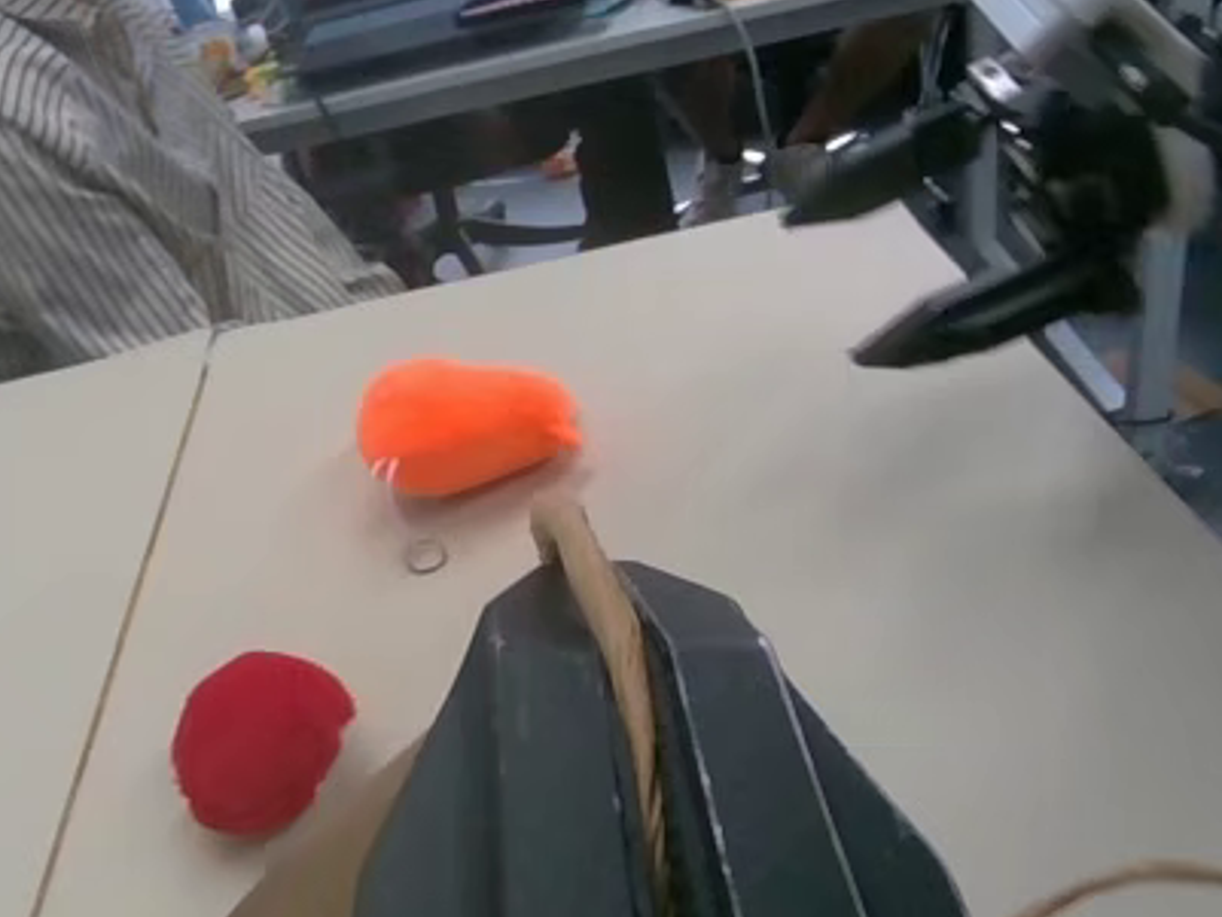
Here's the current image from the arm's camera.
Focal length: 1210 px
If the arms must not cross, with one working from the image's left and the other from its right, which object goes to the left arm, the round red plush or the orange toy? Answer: the round red plush
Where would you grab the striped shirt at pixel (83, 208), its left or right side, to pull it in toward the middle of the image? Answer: right
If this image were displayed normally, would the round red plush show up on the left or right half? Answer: left
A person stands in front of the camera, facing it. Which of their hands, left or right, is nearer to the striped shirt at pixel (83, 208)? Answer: right
